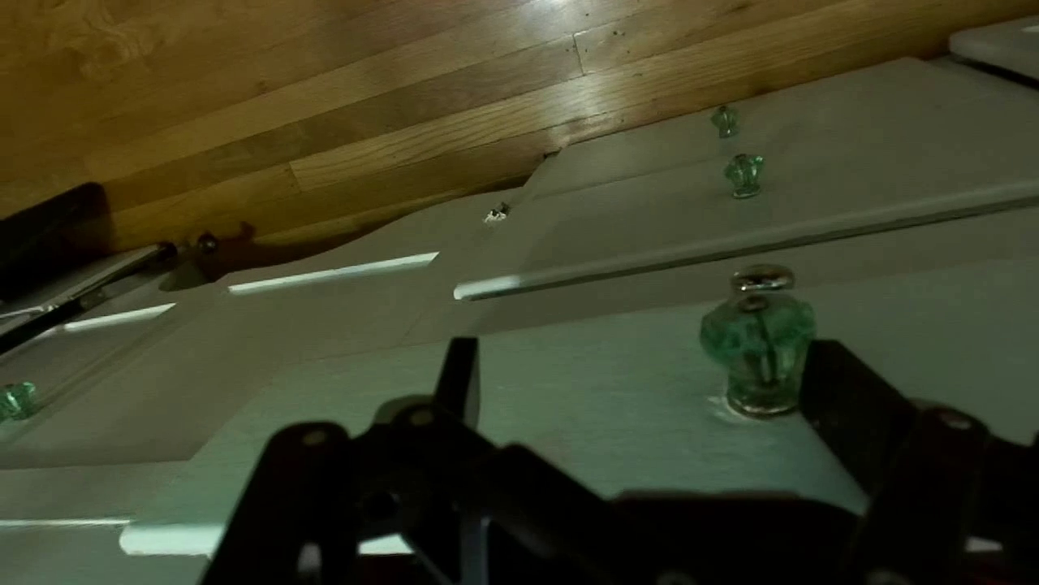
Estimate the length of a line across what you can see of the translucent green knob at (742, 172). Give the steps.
Physical size ≈ 3.2 cm
Edge pixels: (739, 197), (745, 154)
Size in the image = sqrt((745 - 739)^2 + (197 - 154)^2) = 43 px
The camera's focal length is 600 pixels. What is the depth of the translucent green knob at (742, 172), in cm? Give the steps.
Distance from the camera = focal length * physical size / size in the image = 600 * 3.2 / 43 = 44.7 cm
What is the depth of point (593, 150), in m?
0.756
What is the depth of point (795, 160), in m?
0.495
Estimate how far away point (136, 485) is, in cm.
36.9
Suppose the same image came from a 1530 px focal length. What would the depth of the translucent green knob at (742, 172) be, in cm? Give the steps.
Distance from the camera = focal length * physical size / size in the image = 1530 * 3.2 / 43 = 113.9 cm
